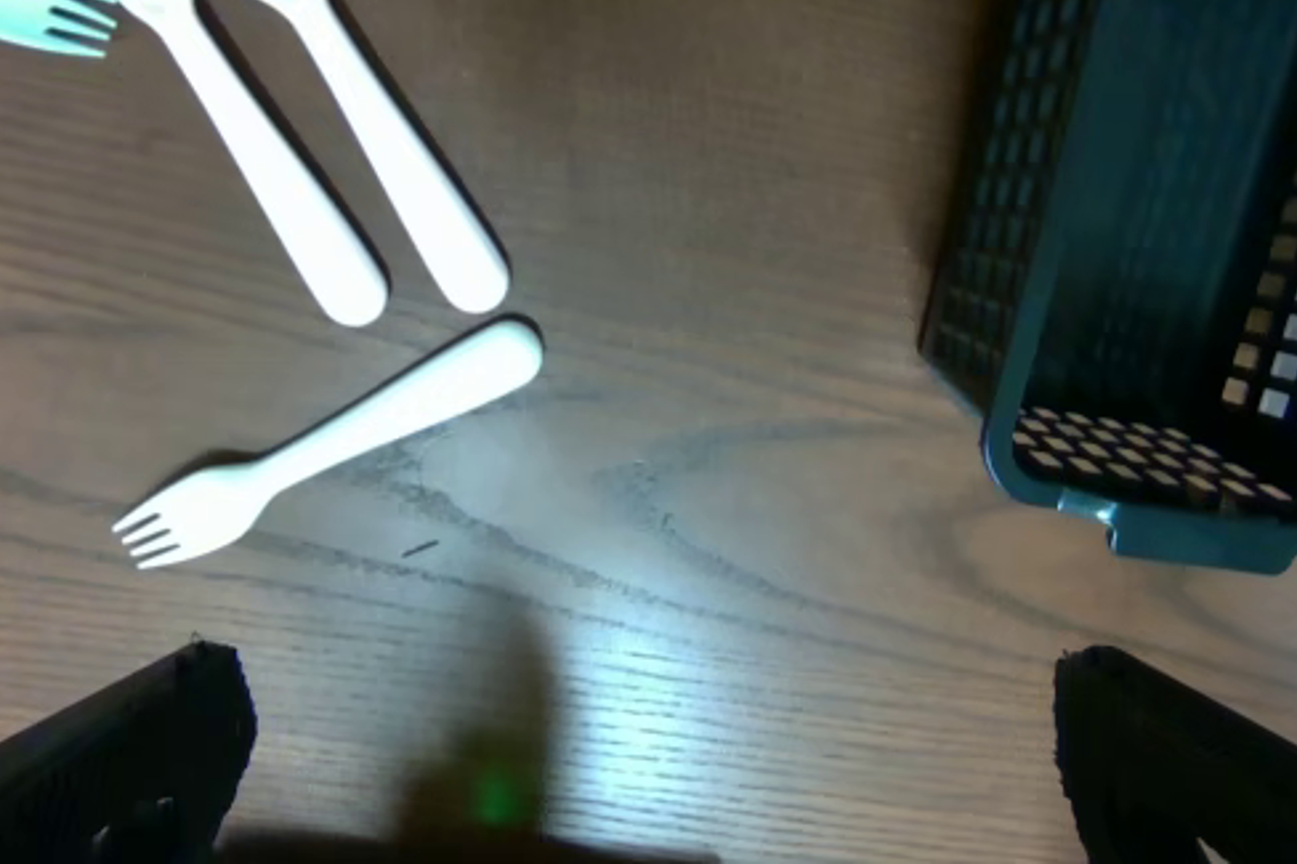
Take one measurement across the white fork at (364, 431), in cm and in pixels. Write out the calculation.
Physical size ≈ 15.9 cm
Edges: (130, 548), (539, 344)
Size in pixels = √((539 − 130)² + (548 − 344)²) = 457 px
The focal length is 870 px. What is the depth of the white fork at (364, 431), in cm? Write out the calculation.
Depth = focal length × physical size / size in pixels = 870 × 15.9 / 457 = 30.3 cm
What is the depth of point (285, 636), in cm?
30.9
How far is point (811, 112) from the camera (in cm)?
28.0
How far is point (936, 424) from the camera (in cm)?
30.9
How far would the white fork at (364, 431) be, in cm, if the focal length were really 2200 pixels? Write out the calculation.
Depth = focal length × physical size / size in pixels = 2200 × 15.9 / 457 = 76.5 cm
